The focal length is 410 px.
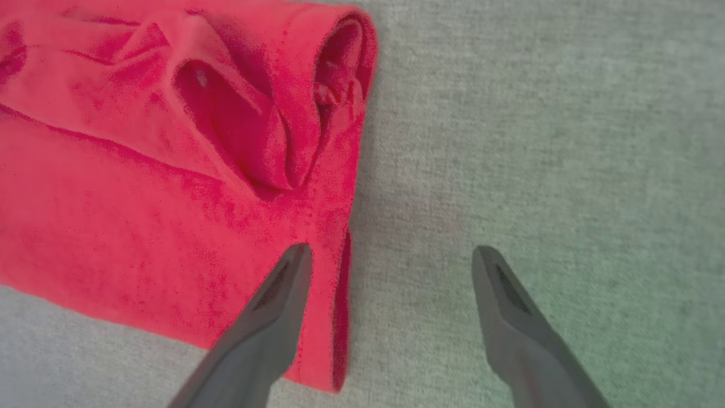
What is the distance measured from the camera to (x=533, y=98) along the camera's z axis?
0.106 meters

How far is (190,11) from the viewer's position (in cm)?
12.5

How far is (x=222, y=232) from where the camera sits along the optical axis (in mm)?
139

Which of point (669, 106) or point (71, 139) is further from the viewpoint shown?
point (71, 139)

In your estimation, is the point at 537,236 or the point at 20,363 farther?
the point at 20,363

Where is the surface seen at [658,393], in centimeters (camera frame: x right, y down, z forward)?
(7.7, 4.9, 9.8)

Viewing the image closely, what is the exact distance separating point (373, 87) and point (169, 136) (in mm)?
67

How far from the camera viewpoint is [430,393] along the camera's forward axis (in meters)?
0.121

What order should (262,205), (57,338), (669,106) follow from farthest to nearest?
1. (57,338)
2. (262,205)
3. (669,106)

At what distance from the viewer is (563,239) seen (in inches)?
4.12

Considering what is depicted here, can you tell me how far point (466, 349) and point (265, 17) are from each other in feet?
0.362

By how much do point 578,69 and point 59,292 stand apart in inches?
7.98

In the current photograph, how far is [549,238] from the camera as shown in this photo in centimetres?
10.6

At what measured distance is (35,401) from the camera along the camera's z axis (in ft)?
0.658

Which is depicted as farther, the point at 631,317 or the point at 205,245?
the point at 205,245

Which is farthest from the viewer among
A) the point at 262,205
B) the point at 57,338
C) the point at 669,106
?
the point at 57,338

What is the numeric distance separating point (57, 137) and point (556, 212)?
18.1cm

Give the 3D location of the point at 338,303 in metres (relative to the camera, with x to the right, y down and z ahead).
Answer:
(-0.008, 0.031, 0.128)

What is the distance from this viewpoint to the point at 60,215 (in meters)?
0.167

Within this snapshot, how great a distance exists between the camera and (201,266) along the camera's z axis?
144 mm

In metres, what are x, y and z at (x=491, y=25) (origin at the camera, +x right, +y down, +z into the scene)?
(0.035, -0.049, 0.110)

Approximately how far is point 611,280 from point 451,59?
73mm

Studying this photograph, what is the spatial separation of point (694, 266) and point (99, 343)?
8.43 inches
